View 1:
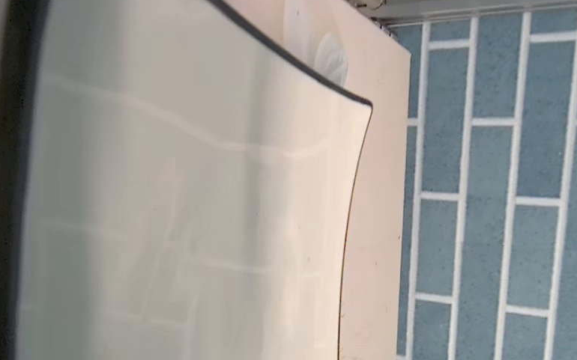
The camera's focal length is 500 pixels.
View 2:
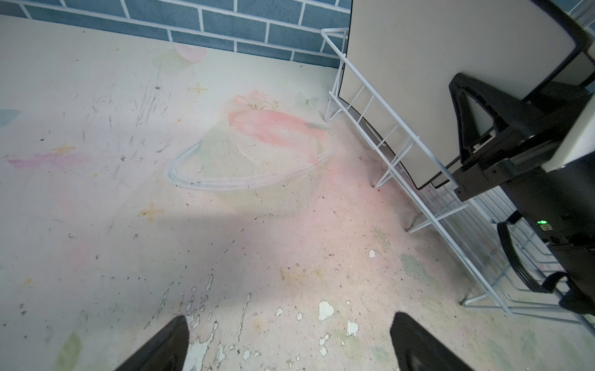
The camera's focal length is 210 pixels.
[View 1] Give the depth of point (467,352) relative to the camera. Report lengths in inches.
18.1

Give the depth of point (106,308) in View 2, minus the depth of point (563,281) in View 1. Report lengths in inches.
-8.7

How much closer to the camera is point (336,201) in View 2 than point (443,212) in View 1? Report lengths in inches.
5.8

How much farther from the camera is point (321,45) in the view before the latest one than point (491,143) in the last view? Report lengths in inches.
4.4

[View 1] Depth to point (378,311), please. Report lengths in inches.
15.4

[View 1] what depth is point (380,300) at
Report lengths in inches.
15.6

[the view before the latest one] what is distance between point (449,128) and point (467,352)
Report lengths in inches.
7.8

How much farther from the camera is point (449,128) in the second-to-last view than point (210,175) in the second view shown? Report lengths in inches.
6.8

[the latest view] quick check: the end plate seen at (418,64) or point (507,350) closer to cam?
end plate seen at (418,64)

